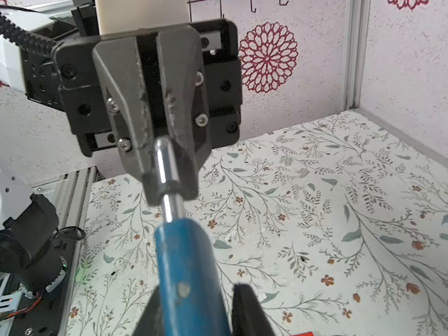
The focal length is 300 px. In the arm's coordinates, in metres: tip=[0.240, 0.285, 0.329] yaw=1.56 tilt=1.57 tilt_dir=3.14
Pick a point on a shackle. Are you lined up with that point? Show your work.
Shackle: pixel (166, 172)
Going straight down, the gripper lands at: (201, 300)
Error right in the picture ≈ -0.005 m
Error up in the picture ≈ 0.014 m
Picture right, in the arm's axes = (cos(yaw), sin(yaw)) = (cos(1.56), sin(1.56)) = (0.011, 1.000)
Picture up, in the arm's axes = (-sin(yaw), cos(yaw)) = (-1.000, 0.011)
Move = error right · picture right + error up · picture up = -0.005 · (0.011, 1.000) + 0.014 · (-1.000, 0.011) = (-0.014, -0.005) m
Goal = tip + move = (0.240, 0.285) + (-0.014, -0.005) = (0.226, 0.280) m
Distance to move = √((-0.014)² + (-0.005)²) = 0.015 m
Lined up (within 0.02 m)? 0.015 < 0.02, so yes
